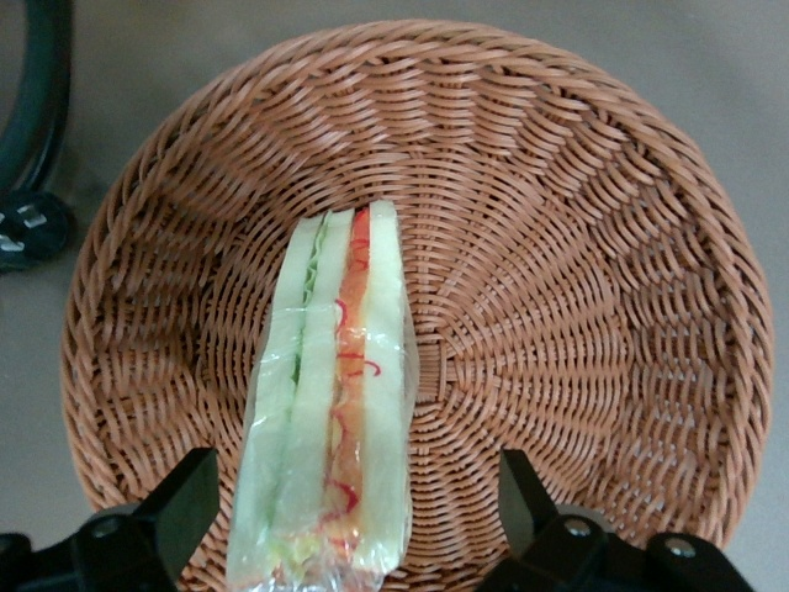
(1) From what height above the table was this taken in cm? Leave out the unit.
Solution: 24.8
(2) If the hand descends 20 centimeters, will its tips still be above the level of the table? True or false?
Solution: false
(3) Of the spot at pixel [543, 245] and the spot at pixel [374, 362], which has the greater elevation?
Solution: spot at pixel [374, 362]
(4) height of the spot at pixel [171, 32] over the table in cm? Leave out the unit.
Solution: 0.0
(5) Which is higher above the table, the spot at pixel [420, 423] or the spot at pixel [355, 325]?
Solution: spot at pixel [355, 325]
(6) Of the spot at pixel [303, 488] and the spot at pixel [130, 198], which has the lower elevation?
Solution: spot at pixel [130, 198]
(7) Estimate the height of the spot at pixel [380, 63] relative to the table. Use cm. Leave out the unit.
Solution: 4.9
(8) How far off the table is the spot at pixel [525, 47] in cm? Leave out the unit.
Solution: 5.5
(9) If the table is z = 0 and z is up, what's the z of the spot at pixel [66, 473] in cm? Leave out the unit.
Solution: 0.0
